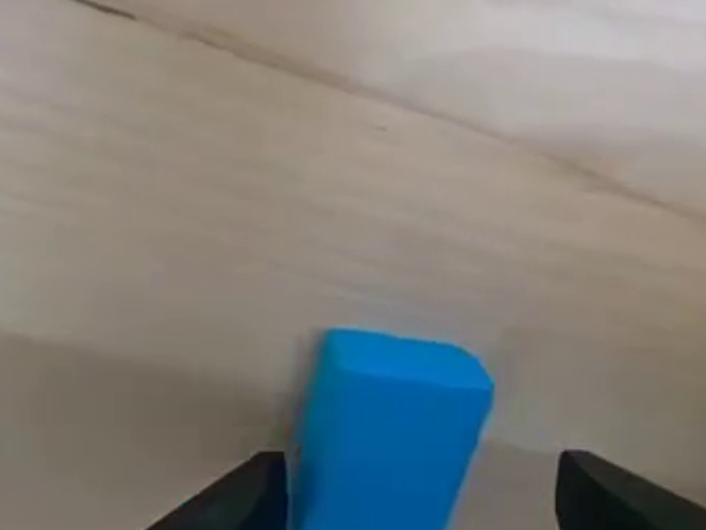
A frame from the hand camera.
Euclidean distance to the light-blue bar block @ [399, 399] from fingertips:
0.017 m
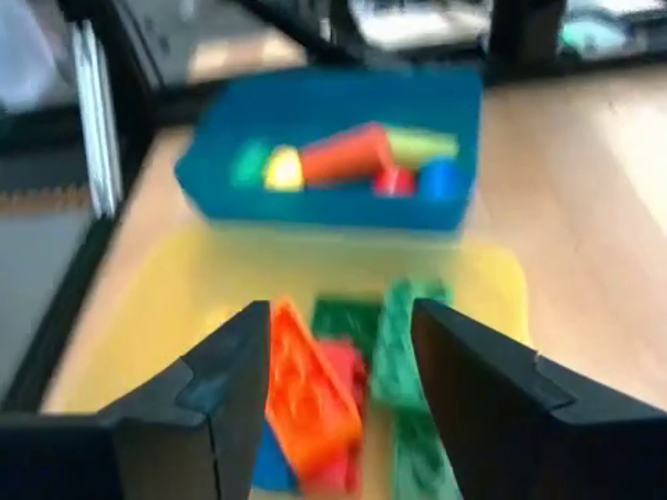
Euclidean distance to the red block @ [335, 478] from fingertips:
0.101 m
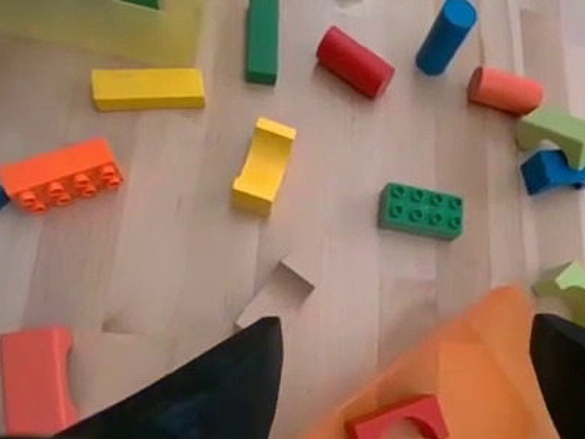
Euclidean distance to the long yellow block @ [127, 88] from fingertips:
0.326 m
